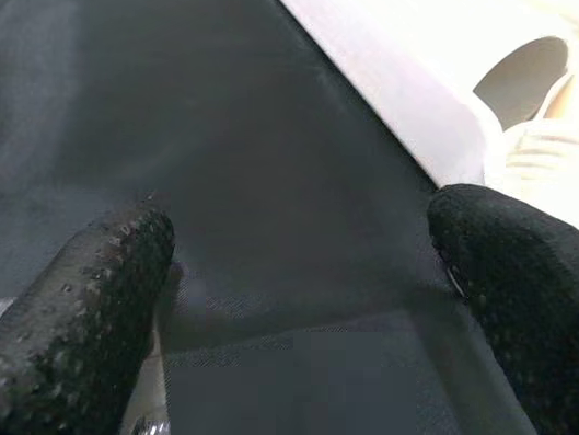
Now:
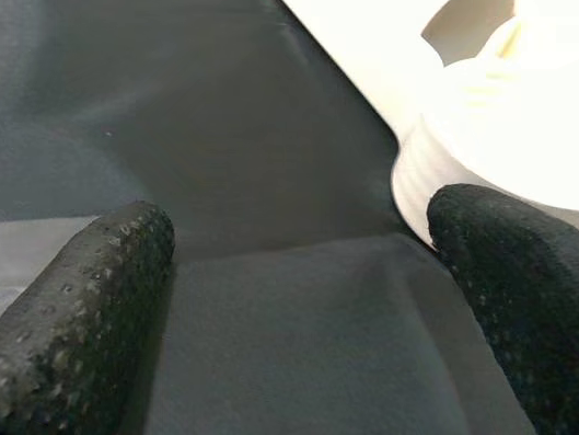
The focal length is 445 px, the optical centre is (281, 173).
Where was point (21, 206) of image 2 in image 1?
hidden
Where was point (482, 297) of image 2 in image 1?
on the gripper
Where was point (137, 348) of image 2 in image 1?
on the gripper
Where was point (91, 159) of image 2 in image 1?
hidden
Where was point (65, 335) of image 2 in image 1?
on the gripper
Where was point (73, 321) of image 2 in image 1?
on the gripper
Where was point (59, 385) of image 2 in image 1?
on the gripper
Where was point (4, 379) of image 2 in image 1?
on the gripper
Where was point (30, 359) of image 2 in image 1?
on the gripper
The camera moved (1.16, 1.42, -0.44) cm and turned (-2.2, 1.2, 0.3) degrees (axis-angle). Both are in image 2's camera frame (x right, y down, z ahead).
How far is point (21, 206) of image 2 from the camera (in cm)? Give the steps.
Match in image 1: hidden, so can't triangulate
Depth ≈ 11.6 cm
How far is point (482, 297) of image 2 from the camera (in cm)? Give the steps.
Match in image 1: it moves with the camera, so can't triangulate
Depth ≈ 8.4 cm
